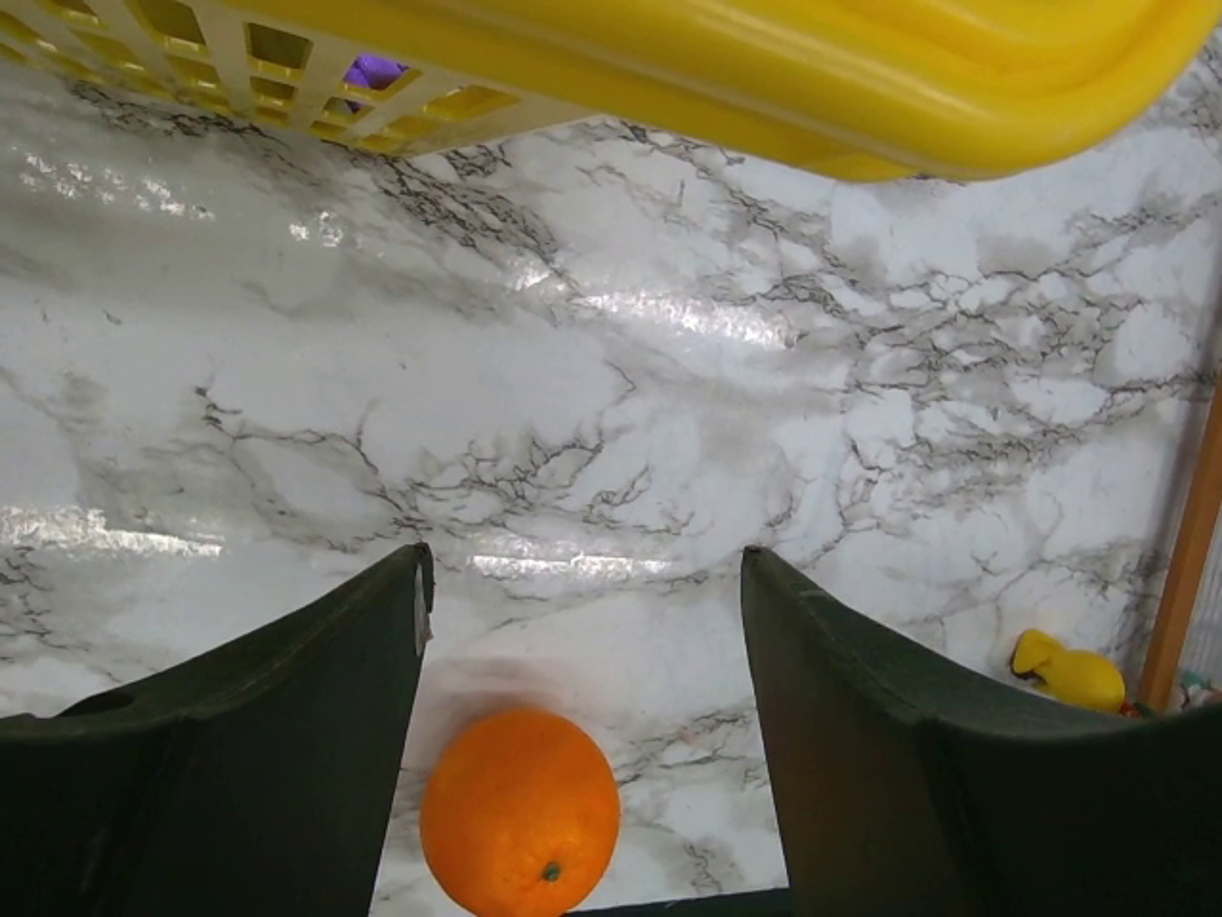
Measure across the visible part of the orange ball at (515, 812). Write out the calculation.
True span ≈ 7.4 cm
Opposite edges: (421, 812), (619, 812)
Span in the image = 619 − 421 = 198 px
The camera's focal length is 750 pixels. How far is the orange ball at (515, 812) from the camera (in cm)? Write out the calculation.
Depth = focal length × true span / span in the image = 750 × 7.4 / 198 = 28.0 cm
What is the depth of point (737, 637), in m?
0.358
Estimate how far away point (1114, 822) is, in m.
0.044
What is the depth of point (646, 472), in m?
0.321
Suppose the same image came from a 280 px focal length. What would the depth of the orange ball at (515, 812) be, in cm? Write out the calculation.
Depth = focal length × true span / span in the image = 280 × 7.4 / 198 = 10.5 cm
